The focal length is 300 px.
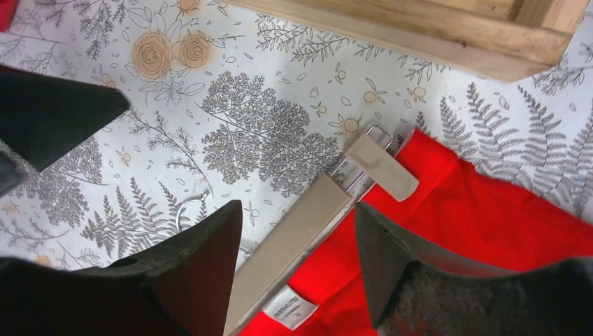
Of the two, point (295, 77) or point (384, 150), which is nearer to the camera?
point (384, 150)

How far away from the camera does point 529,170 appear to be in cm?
20.3

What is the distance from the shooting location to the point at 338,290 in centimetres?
23.3

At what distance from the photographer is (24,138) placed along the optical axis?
0.175 meters

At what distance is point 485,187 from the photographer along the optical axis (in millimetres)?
199

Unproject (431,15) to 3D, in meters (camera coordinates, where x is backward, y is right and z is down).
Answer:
(-0.156, 0.069, -0.081)

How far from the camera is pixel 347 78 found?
222 mm

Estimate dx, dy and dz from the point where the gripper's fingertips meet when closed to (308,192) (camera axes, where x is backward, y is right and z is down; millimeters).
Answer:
(-84, 8, -1)

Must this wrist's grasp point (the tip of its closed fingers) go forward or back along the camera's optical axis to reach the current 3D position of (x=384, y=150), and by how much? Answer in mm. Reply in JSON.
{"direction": "forward", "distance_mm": 53}

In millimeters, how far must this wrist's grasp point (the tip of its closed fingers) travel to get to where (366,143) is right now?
78

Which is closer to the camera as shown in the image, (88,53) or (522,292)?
(522,292)

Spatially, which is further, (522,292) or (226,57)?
(226,57)

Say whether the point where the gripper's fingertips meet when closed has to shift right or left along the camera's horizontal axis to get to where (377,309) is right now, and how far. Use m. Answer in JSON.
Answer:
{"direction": "right", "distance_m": 0.028}

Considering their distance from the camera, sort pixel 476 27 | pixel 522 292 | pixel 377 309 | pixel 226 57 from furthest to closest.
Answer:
pixel 226 57
pixel 476 27
pixel 377 309
pixel 522 292

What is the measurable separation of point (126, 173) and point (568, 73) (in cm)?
34.7

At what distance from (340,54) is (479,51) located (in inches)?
3.66

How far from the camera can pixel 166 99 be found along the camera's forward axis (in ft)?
0.848

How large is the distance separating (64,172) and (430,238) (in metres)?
0.336

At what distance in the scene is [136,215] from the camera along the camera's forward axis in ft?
0.921

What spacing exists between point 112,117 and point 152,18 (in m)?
0.122

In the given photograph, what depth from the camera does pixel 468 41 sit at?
0.155 m

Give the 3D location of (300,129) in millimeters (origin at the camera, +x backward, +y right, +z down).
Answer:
(-235, 1, -33)

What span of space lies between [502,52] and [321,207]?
14.2 cm

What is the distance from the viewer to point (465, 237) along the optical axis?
0.208 m

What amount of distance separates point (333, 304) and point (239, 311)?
0.261 ft

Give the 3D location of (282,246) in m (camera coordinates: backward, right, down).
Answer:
(-0.236, -0.013, 0.058)

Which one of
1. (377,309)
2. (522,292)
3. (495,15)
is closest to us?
(522,292)
